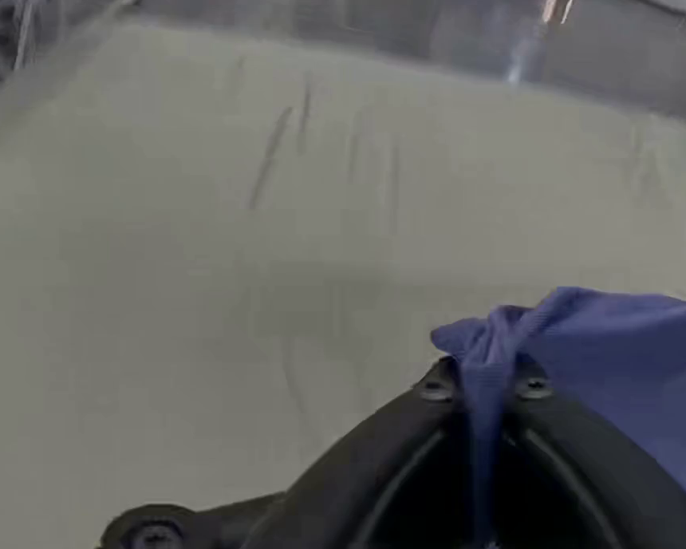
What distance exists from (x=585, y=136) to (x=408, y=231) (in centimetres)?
62.7

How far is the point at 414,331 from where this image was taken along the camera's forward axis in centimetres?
60.7

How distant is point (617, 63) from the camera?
287.4 cm

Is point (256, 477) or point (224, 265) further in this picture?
point (224, 265)

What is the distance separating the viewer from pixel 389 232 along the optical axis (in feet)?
2.35

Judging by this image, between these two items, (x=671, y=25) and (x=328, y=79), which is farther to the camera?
(x=671, y=25)

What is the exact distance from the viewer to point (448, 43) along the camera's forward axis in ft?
8.32

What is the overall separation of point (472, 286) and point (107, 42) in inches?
42.54

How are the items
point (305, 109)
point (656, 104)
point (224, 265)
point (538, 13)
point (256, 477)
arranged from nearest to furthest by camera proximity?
point (256, 477) → point (224, 265) → point (305, 109) → point (656, 104) → point (538, 13)

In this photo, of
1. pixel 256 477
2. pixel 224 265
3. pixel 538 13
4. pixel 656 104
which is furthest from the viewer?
pixel 538 13

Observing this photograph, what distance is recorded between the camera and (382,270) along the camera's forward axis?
0.67 metres

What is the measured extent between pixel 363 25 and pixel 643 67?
8.222 feet

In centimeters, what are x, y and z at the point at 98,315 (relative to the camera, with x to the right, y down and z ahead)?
(-32.6, 6.9, 56.8)

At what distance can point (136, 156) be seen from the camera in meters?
0.76

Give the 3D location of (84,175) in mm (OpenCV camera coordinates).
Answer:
(-456, -138, 718)

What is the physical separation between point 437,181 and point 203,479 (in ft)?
2.03

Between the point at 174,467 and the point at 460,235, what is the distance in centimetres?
53.8

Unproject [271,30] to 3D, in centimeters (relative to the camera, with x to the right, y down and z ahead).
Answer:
(-46.5, -130.9, 229.8)

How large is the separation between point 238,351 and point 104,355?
0.572 ft

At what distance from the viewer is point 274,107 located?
2.958 feet

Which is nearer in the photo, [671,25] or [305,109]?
[305,109]

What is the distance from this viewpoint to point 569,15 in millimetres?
3617

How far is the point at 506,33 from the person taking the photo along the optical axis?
2.89m
